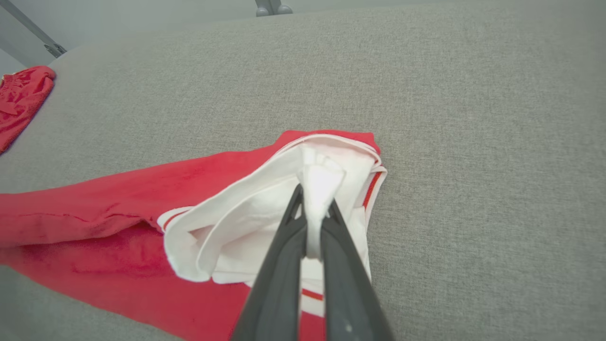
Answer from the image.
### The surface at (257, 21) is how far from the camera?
35.8 cm.

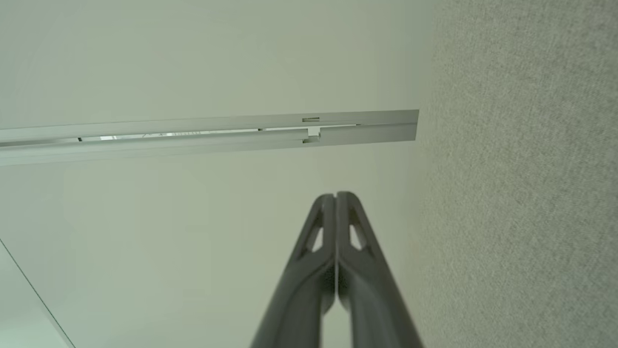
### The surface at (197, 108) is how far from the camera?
73.6 cm.

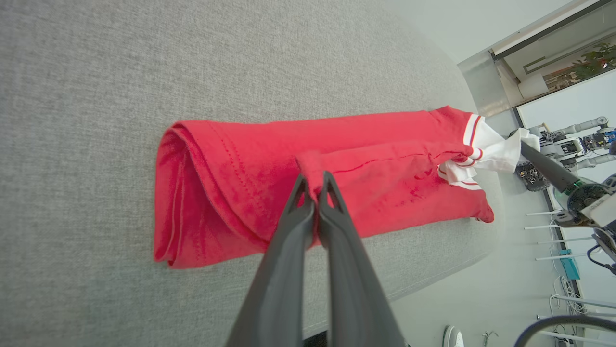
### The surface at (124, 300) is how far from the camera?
11.2 cm.

